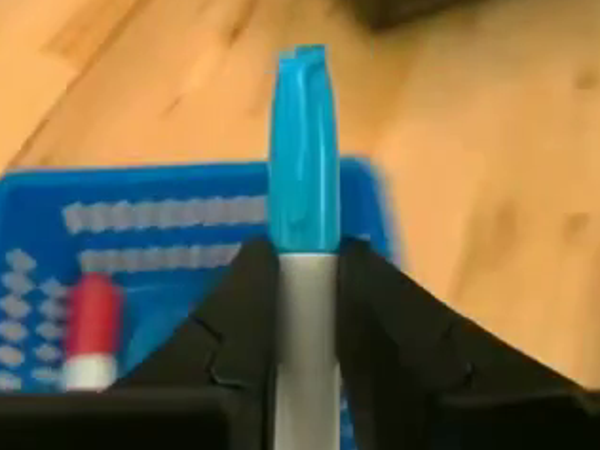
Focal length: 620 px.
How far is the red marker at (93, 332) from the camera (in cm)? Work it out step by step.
True size ≈ 1.6 cm
Opposite edges: (68, 330), (119, 334)
Size in pixels = √((119 - 68)² + (334 - 330)²) = 51 px
Depth = focal length × true size / size in pixels = 620 × 1.6 / 51 = 19.5 cm
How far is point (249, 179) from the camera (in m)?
0.184
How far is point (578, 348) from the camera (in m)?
0.210
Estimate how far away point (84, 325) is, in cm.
19.3
